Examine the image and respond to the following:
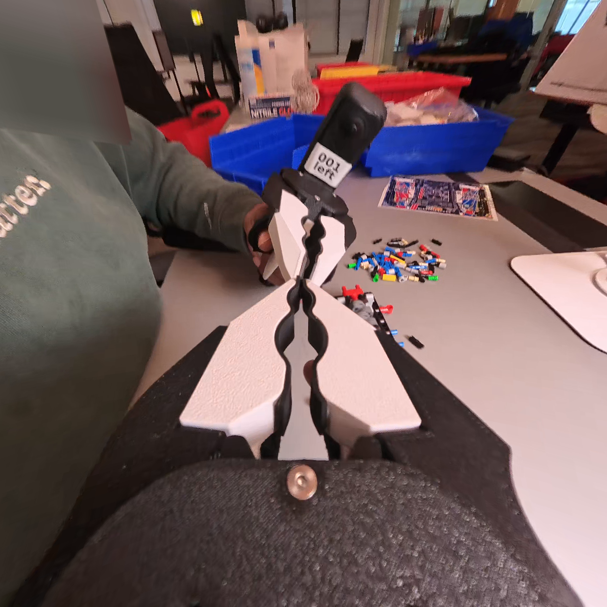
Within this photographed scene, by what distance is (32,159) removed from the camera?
19.0 centimetres

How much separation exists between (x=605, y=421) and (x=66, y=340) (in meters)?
0.423

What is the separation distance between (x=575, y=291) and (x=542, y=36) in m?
6.437

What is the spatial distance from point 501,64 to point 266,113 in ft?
10.078

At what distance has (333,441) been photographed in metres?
0.203

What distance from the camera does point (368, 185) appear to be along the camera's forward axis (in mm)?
566

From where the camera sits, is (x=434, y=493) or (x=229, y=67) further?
(x=229, y=67)

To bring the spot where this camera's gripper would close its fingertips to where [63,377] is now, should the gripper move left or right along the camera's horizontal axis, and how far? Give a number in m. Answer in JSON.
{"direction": "left", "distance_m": 0.171}

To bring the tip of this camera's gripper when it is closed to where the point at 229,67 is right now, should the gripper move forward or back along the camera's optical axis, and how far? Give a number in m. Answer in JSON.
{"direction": "forward", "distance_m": 2.463}

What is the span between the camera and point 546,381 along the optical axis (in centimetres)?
23.2

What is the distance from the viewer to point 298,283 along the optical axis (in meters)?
0.127

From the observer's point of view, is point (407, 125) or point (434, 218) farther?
point (407, 125)

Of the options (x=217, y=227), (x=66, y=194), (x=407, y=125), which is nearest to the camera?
(x=66, y=194)

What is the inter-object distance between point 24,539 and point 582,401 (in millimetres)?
416

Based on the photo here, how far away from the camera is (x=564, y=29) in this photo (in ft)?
13.394

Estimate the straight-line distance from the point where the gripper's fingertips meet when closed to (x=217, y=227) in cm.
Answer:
24.6

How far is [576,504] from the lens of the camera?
0.558ft

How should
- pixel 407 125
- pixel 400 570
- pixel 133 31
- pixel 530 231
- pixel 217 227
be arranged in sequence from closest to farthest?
pixel 400 570 → pixel 217 227 → pixel 530 231 → pixel 407 125 → pixel 133 31

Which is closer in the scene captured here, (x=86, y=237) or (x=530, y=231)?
(x=86, y=237)

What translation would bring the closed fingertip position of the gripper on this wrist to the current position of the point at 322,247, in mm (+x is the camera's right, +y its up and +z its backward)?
(14, 27, -32)

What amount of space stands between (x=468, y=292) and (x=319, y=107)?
68.6 cm

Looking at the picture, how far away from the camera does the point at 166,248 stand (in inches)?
17.13

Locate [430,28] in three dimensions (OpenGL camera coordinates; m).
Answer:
(1.525, 3.307, -3.068)

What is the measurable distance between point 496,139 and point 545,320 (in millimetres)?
470

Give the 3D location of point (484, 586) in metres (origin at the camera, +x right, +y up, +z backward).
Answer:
(0.027, -0.042, -0.038)

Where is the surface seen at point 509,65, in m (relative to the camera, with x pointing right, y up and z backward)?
(2.012, 2.318, -2.484)

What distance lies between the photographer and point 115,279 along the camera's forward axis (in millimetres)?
236
